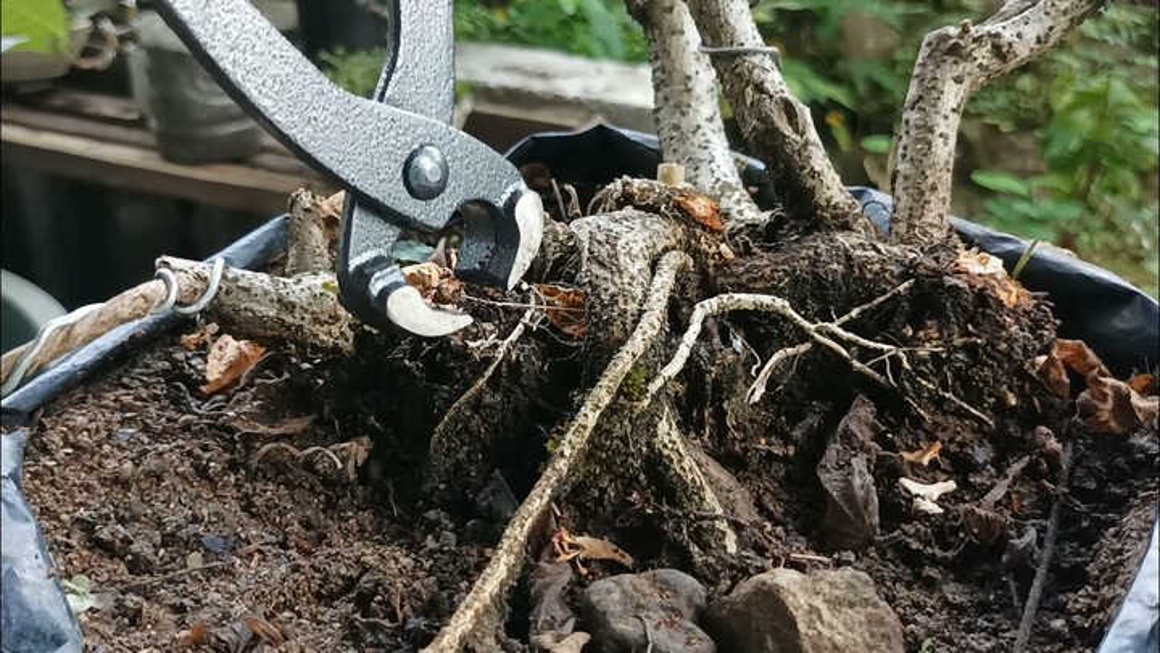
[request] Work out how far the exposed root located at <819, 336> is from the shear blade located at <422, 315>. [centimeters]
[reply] 13.6 cm
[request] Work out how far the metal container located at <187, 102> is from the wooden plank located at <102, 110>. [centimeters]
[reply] 12.7 cm
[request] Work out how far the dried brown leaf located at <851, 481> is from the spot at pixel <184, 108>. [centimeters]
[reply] 48.2 cm
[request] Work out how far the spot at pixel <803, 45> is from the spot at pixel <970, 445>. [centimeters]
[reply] 60.5 cm
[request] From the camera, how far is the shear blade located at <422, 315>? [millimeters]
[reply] 437 mm
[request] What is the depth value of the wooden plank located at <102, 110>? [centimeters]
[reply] 96.7 cm
